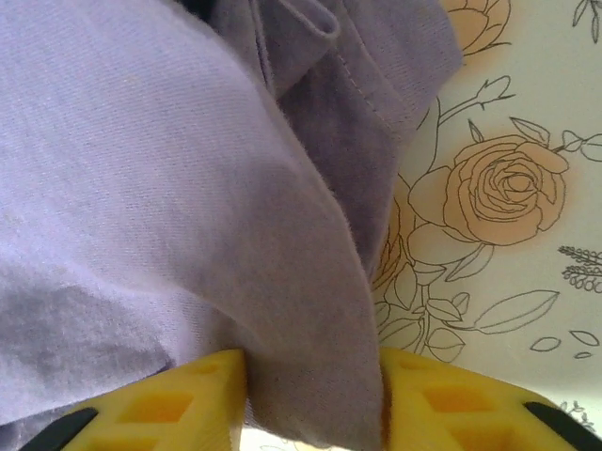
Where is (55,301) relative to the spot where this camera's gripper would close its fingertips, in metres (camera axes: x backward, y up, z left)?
(-0.012, 0.014, 0.073)

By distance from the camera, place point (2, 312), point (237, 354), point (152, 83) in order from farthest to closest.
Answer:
point (2, 312), point (237, 354), point (152, 83)

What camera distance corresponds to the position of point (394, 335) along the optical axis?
0.098 m

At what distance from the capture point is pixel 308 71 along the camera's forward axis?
0.275ft

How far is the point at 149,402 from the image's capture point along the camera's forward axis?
70 mm

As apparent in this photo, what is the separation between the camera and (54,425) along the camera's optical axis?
6.0cm

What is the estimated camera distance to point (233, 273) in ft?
0.259

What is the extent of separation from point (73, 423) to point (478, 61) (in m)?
0.106

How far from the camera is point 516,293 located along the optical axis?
0.089 metres

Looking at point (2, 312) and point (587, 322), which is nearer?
point (587, 322)

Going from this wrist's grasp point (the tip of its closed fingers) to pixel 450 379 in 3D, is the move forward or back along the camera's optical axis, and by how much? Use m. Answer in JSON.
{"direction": "back", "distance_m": 0.021}

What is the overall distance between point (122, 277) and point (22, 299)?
0.044m

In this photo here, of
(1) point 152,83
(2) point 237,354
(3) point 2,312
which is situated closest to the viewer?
(1) point 152,83

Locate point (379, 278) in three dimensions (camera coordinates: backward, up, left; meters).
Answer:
(-0.096, -0.014, -0.020)

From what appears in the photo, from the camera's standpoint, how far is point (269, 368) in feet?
0.284

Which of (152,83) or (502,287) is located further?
(502,287)

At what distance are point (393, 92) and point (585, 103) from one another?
4.1 centimetres

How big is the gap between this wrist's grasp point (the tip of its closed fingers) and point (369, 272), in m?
0.028

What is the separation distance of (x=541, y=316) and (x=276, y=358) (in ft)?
0.214

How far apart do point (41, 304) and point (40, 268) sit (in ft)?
0.045

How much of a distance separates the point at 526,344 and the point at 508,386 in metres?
0.028

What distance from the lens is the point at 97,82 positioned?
6.8 centimetres

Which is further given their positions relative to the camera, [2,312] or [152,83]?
[2,312]

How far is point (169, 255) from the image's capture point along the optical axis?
0.080 meters

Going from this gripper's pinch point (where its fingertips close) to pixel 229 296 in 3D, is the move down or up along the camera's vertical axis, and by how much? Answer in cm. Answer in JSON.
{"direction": "up", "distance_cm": 2.0}

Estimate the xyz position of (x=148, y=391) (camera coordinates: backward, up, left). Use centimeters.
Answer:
(-7.1, -3.2, 3.0)

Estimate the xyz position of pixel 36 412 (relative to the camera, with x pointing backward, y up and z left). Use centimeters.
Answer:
(-11.8, -6.1, 8.7)
